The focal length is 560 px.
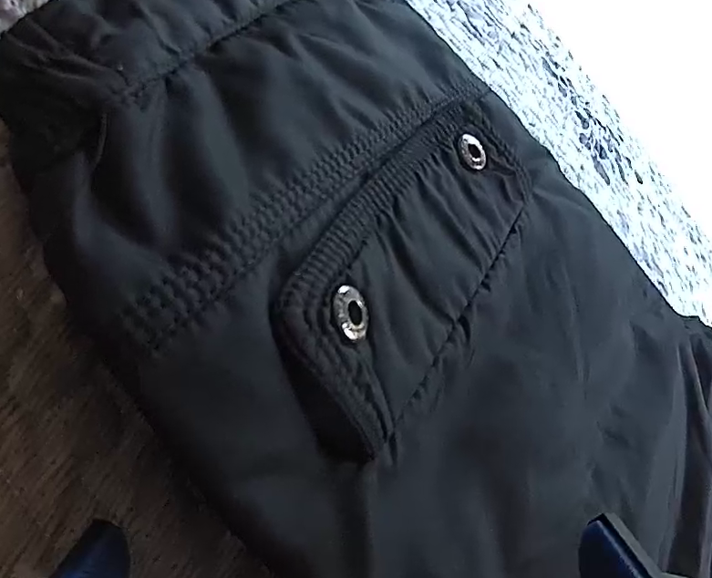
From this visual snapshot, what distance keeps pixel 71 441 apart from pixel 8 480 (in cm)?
2.1

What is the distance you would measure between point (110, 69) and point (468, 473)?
0.470 feet

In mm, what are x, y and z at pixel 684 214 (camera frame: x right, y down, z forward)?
(444, -113, 666)

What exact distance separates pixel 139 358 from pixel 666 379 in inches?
9.59

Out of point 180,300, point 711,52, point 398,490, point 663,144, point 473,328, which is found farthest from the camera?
point 711,52

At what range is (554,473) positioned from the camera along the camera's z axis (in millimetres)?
176

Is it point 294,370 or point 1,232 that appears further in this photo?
point 1,232

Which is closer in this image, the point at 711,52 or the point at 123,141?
the point at 123,141

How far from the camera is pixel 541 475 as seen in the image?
172 mm

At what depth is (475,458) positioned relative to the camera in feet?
0.523

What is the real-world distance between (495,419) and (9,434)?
0.466 ft

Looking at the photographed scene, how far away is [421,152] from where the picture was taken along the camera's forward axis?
0.570 ft

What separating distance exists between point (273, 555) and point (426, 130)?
135mm

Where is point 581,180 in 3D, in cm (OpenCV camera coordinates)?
(18.0, -9.1, 42.0)

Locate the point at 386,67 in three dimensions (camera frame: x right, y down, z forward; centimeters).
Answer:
(1.0, -7.5, 17.7)

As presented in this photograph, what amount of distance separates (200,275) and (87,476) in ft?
0.221

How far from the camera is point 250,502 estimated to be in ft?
0.350

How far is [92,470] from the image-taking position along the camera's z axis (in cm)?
13.0

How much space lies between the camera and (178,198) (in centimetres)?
11.3

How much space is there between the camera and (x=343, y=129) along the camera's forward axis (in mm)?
154

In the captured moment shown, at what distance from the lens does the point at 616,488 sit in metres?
0.195

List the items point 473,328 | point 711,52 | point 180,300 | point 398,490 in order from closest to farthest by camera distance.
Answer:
point 180,300, point 398,490, point 473,328, point 711,52

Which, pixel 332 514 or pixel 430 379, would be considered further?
pixel 430 379
